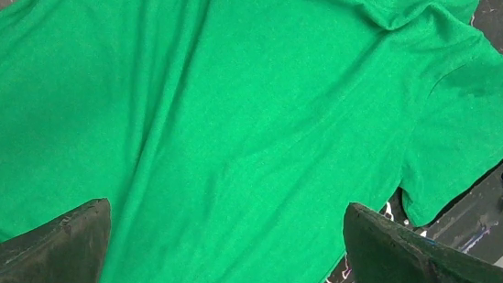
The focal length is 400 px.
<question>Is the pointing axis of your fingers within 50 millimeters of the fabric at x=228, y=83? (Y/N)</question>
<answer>N</answer>
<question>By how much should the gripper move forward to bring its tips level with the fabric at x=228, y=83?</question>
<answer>18.1 centimeters</answer>
